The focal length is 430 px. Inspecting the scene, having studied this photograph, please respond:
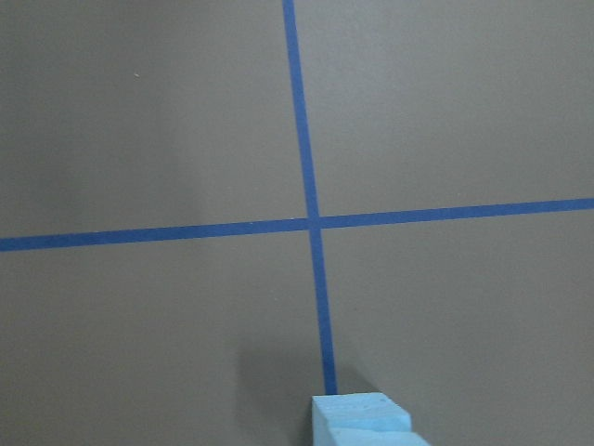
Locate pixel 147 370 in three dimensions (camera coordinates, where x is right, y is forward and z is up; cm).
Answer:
(-11.3, 32.6, -11.0)

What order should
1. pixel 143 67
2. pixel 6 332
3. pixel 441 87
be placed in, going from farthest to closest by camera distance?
pixel 441 87 → pixel 143 67 → pixel 6 332

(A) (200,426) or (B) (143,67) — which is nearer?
(A) (200,426)

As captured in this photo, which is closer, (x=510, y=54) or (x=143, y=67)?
(x=143, y=67)

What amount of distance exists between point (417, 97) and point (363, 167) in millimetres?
81

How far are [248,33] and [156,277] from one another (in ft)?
0.704

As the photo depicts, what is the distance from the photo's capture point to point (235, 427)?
33.0 centimetres

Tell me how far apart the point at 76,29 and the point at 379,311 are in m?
0.334

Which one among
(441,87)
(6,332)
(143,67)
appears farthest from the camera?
(441,87)

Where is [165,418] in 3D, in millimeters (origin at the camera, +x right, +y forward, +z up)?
(-99, 324, -146)

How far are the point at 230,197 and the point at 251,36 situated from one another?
0.138m

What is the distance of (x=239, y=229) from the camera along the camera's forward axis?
34.6cm

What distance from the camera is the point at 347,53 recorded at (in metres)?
0.373

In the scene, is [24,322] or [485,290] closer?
[24,322]

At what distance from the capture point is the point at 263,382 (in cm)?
33.6

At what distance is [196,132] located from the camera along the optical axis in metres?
0.349

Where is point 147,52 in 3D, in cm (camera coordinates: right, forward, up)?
(-12.2, 35.0, 14.0)

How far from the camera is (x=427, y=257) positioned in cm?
36.5

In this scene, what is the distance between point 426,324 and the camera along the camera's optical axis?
0.359 metres

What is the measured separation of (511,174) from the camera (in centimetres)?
38.3

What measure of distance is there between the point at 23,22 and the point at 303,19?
0.225m

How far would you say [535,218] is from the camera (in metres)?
0.382

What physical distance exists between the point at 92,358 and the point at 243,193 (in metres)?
0.169
